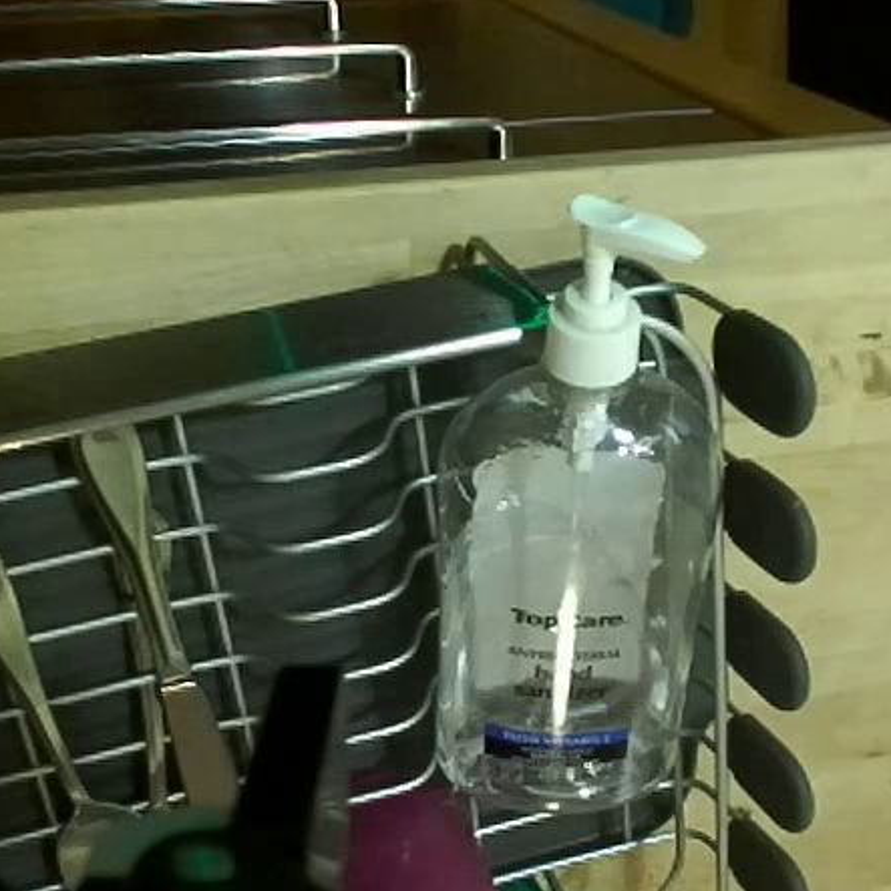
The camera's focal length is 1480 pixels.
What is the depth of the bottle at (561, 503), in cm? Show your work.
Actual size ≈ 9.6 cm
Opposite edges: (439, 503), (717, 503)
Apparent size = 717 − 439 = 278 px
Depth = focal length × actual size / apparent size = 1480 × 9.6 / 278 = 51.1 cm
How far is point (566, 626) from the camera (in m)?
0.519
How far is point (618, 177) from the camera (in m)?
0.591
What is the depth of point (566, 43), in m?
0.959
